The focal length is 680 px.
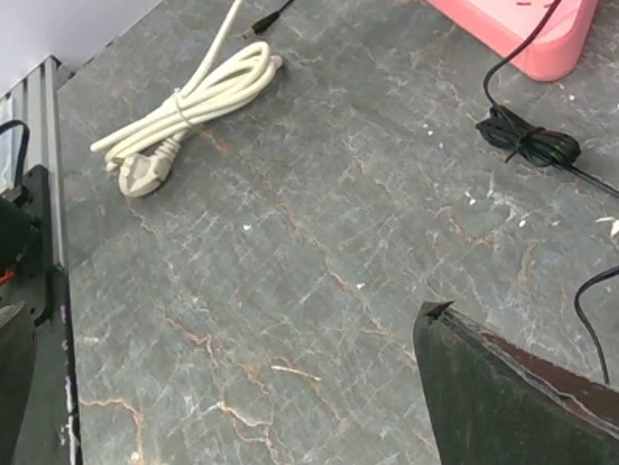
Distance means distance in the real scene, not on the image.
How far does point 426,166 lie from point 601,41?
11.1 cm

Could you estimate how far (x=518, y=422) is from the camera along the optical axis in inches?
3.95

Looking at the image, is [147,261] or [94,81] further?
[94,81]

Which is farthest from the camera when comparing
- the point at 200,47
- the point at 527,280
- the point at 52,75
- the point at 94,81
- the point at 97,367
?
the point at 52,75

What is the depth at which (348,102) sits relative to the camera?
0.463 meters

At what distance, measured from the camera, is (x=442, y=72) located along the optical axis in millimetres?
433

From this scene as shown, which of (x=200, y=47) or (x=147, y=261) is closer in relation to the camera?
(x=147, y=261)

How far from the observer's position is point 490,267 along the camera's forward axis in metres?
0.344

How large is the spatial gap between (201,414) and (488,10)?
0.913ft

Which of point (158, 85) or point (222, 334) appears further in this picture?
point (158, 85)

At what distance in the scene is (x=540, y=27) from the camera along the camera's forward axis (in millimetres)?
362

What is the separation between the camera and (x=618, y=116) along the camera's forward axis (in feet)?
1.159

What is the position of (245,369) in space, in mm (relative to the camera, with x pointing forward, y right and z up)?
(388, -38, -79)

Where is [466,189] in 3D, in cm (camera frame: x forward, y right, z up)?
(37.6, 8.3, 2.3)

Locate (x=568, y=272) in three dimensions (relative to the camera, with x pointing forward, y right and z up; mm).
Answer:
(323, 117, -18)

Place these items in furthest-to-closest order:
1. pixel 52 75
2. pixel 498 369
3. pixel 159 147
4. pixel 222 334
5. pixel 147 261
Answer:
pixel 52 75 > pixel 159 147 > pixel 147 261 > pixel 222 334 > pixel 498 369

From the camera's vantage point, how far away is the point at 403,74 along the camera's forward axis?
1.475 feet

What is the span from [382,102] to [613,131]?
0.144 meters

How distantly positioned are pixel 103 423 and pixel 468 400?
14.04 inches

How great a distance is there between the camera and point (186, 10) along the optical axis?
661 mm

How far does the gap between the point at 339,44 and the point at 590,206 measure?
236 millimetres

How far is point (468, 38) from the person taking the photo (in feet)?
1.428

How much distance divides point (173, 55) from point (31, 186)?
0.187 meters
